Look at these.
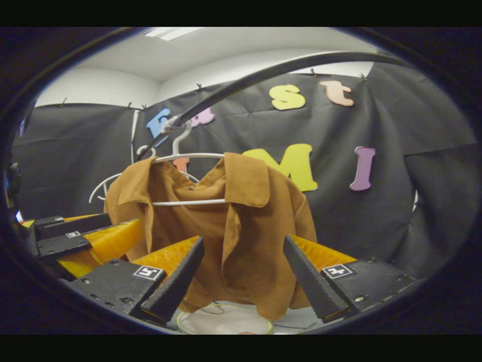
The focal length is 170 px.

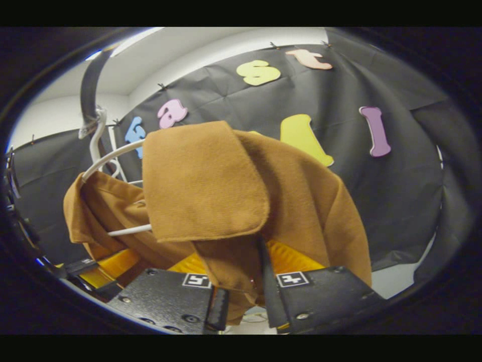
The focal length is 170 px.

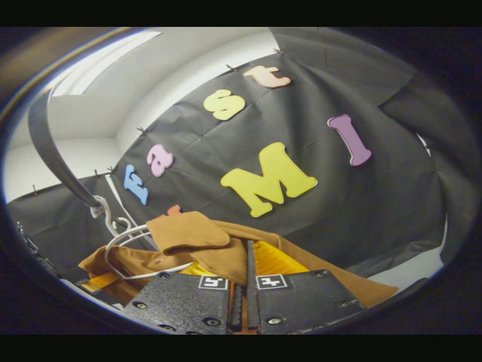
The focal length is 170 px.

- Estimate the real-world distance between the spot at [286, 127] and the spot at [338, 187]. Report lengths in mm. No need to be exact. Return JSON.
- {"result_mm": 396}
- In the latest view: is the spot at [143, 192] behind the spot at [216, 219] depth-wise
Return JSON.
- {"result": true}
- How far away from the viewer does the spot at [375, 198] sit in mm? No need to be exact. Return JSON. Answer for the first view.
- {"result_mm": 683}
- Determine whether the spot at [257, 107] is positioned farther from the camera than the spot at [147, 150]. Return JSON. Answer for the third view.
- {"result": false}
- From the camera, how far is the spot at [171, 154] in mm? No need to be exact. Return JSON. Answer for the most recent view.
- {"result_mm": 1080}
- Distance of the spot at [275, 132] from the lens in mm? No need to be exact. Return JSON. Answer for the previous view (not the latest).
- {"result_mm": 745}
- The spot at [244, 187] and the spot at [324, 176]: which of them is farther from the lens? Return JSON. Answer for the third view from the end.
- {"result": "spot at [324, 176]"}
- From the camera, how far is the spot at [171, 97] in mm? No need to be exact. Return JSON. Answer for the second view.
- {"result_mm": 1007}
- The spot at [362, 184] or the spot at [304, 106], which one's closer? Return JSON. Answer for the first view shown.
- {"result": "spot at [362, 184]"}
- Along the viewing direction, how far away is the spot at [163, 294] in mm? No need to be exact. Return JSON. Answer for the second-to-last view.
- {"result_mm": 54}
